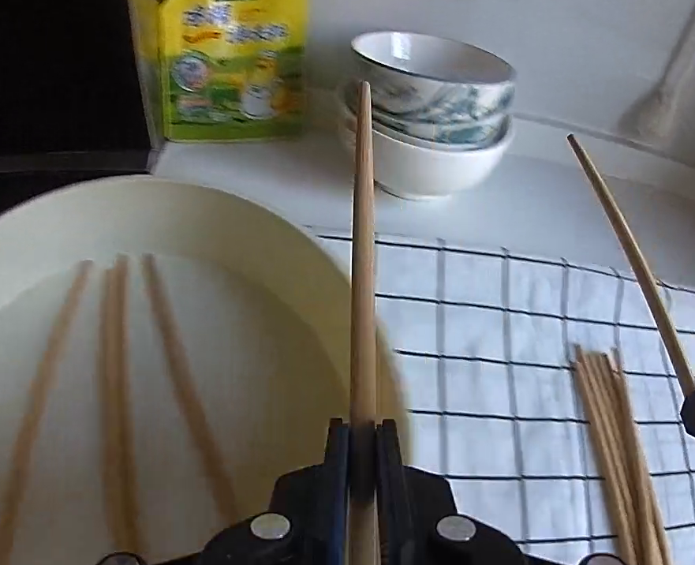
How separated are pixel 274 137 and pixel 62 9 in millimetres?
224

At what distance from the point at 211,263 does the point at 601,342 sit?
0.28 m

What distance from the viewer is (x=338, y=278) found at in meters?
0.23

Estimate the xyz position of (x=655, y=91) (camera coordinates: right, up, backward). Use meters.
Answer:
(0.306, 0.198, -0.388)

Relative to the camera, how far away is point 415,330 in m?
0.31

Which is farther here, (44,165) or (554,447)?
(44,165)

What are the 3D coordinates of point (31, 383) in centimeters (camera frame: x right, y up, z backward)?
(-18.3, -5.5, -23.3)

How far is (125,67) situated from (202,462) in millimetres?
296

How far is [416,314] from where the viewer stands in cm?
31.3

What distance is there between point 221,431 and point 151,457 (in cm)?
3.9

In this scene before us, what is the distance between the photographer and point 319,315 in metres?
0.26

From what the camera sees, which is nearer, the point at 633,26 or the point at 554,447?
the point at 554,447

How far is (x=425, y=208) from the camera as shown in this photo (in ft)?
1.28

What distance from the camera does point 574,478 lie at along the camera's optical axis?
254 millimetres

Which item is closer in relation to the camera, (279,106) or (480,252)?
(480,252)

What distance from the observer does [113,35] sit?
0.30 m

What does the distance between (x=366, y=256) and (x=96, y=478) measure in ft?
0.59

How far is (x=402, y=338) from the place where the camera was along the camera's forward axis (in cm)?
30.3

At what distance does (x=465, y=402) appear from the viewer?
0.28 metres

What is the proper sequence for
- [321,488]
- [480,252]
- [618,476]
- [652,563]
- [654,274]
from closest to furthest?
1. [321,488]
2. [652,563]
3. [618,476]
4. [480,252]
5. [654,274]

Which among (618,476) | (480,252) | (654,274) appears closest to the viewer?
(618,476)

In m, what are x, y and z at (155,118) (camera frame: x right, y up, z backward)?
(-0.167, 0.144, -0.381)

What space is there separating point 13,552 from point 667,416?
16.59 inches
